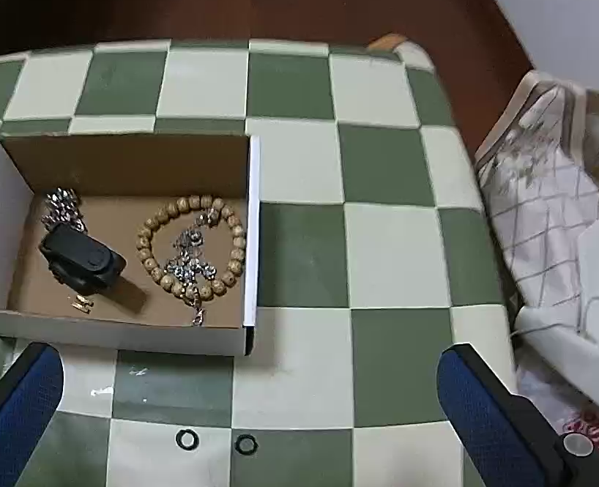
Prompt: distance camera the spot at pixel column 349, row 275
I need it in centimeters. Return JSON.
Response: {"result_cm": 31.6}

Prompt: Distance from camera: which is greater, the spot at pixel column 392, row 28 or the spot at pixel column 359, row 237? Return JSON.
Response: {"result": "spot at pixel column 392, row 28"}

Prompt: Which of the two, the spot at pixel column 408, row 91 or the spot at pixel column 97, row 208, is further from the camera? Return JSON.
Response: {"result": "spot at pixel column 408, row 91"}

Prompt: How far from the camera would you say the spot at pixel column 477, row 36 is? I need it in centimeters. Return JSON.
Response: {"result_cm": 120.3}

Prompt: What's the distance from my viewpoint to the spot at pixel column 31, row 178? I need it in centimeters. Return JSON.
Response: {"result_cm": 29.1}

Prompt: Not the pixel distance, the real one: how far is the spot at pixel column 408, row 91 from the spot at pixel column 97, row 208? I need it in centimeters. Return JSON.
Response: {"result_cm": 29.3}

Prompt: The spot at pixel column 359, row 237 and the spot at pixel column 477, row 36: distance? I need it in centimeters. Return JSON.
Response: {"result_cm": 118.7}

